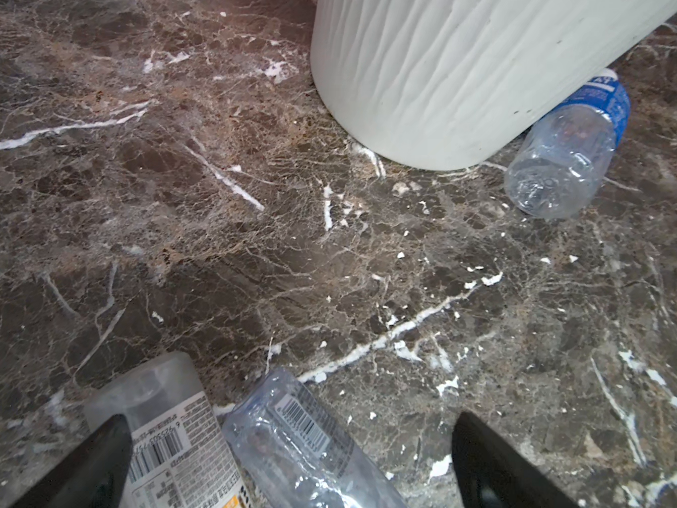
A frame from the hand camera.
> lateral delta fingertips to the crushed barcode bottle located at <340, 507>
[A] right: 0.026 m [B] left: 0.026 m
A
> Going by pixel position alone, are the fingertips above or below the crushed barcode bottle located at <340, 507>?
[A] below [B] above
B
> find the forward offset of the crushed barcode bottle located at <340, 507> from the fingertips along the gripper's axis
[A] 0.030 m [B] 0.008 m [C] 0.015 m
A
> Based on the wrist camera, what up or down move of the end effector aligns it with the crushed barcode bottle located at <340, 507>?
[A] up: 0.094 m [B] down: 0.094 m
B
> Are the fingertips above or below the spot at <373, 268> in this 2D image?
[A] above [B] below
B
